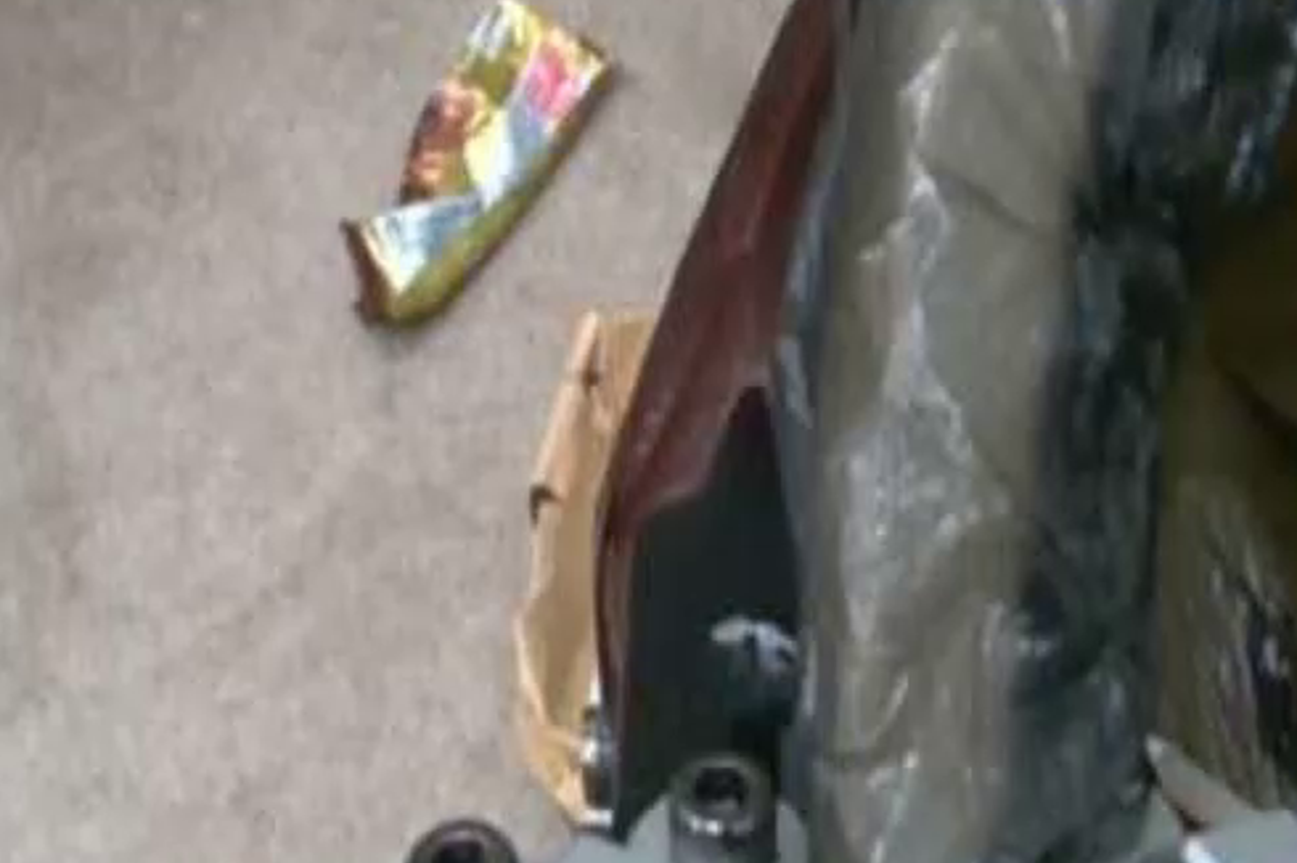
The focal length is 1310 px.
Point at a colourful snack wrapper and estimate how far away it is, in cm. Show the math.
Position in the image: (498, 123)
Endpoints: (368, 321), (561, 27)
Size in the image = sqrt((561 - 368)^2 + (321 - 27)^2) = 352 px
Real size: about 18.5 cm
Distance = focal length * real size / size in the image = 1310 * 18.5 / 352 = 68.8 cm
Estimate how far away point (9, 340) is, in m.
0.65
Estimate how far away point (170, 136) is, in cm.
73.8
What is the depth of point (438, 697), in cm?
52.5
